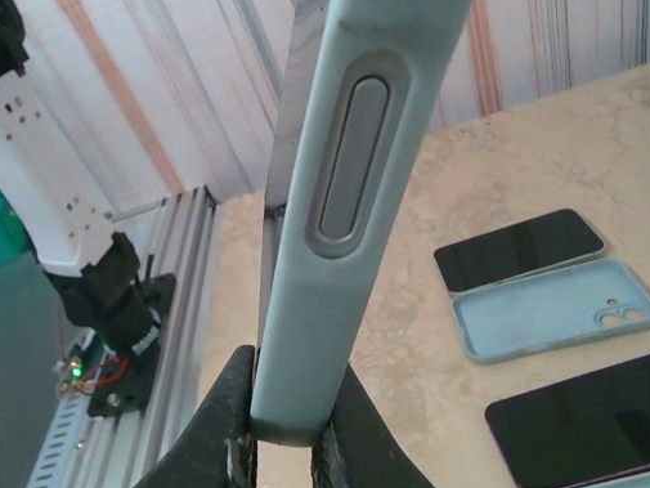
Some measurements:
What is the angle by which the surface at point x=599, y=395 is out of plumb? 89 degrees.
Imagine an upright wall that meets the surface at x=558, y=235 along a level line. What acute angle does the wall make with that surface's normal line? 2 degrees.
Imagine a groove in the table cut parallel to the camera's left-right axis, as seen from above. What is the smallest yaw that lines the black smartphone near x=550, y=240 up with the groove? 5 degrees.
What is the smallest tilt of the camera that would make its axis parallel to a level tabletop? 38 degrees.
